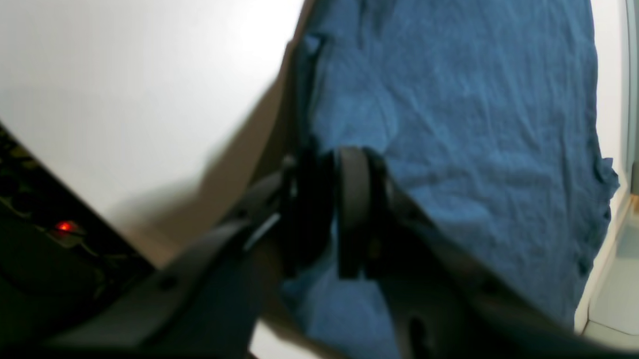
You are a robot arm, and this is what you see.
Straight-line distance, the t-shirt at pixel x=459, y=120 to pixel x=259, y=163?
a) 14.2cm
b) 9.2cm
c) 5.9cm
a) 14.2cm
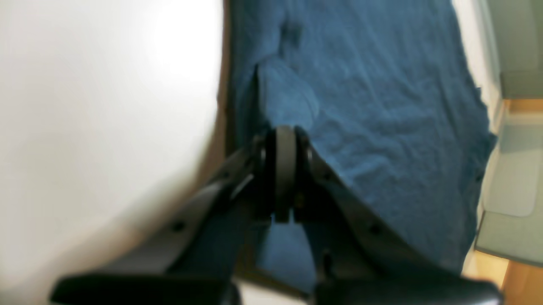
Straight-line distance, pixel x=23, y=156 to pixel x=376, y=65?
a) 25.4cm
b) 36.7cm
a) 25.4cm
